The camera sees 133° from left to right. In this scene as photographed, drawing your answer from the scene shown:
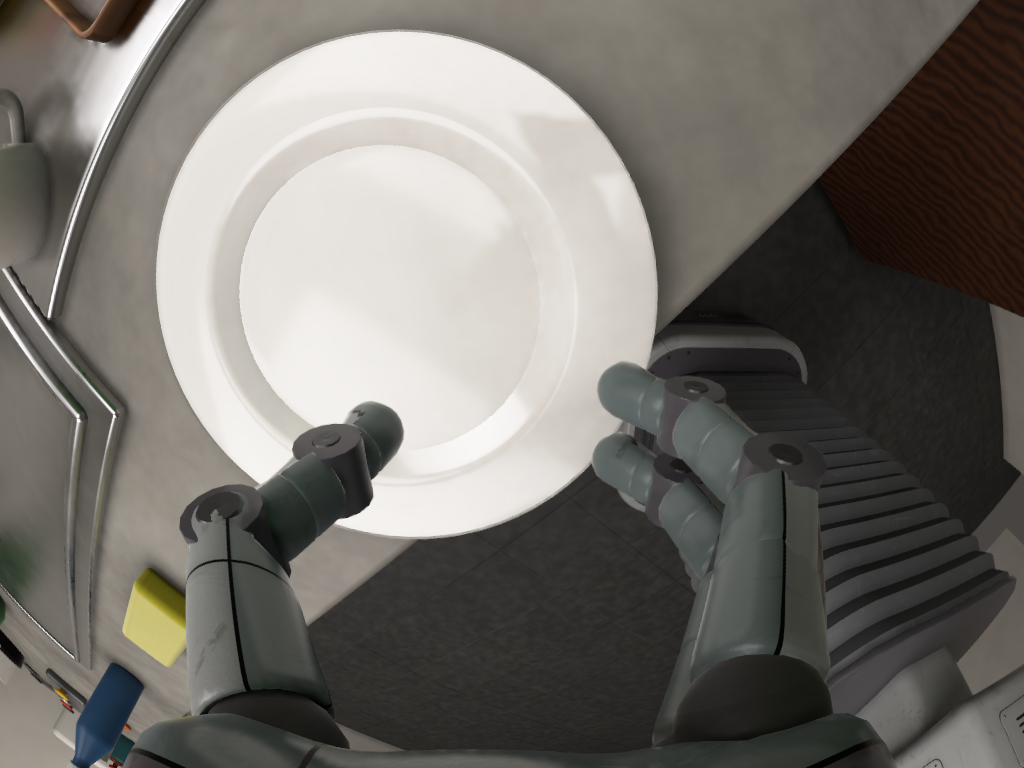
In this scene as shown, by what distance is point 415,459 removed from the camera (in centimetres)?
20.5

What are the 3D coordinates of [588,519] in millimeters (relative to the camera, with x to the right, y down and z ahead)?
(249, 440, 1372)

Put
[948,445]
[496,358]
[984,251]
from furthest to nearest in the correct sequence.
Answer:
[948,445] → [984,251] → [496,358]

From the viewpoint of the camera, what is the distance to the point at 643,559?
4.776ft

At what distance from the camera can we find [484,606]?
155.7cm

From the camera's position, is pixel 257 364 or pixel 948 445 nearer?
pixel 257 364

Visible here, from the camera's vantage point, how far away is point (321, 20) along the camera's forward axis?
13.0 cm

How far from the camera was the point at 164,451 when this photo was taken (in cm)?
21.7

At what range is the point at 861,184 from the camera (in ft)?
2.384

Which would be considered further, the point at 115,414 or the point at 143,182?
the point at 115,414

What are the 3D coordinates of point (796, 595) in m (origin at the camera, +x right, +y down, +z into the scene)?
(0.036, 0.027, 0.043)

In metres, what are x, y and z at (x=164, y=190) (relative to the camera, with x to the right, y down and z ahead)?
(-0.173, -0.096, 0.156)

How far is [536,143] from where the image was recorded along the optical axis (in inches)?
5.62

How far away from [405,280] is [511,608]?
1.663 m

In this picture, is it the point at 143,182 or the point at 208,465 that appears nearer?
the point at 143,182

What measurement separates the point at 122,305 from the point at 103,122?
4.12 inches

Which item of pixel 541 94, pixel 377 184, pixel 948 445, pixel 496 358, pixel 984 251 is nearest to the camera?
pixel 541 94

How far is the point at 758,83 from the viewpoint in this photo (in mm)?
140

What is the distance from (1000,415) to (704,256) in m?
2.660

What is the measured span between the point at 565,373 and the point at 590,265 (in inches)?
1.78

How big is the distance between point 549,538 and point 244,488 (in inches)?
56.09

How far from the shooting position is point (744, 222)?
0.547 ft

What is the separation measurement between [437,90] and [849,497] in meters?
0.667
